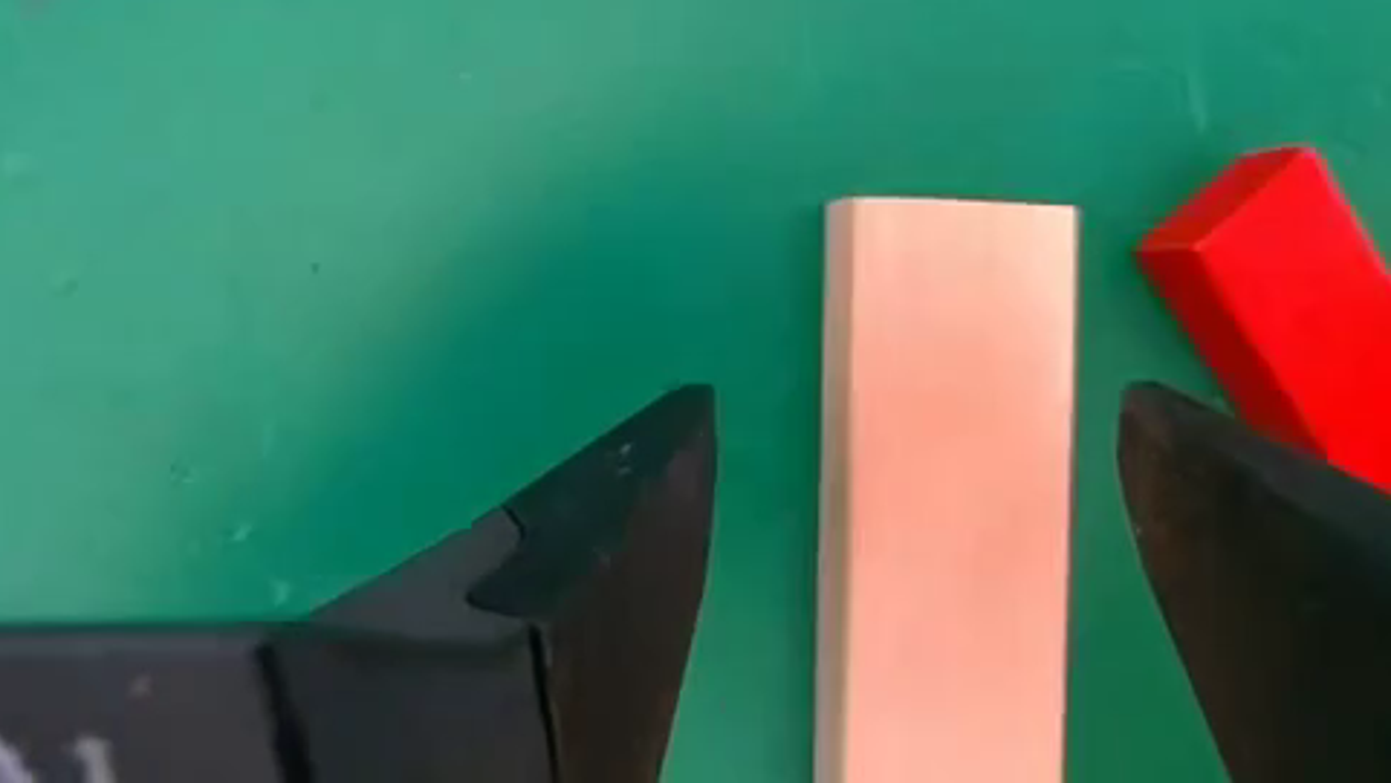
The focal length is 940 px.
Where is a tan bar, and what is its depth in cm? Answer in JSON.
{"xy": [949, 463], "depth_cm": 11.3}
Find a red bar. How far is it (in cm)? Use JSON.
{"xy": [1328, 333], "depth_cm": 12.8}
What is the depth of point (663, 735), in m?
0.086
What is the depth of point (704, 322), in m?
0.117
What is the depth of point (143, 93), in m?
0.101
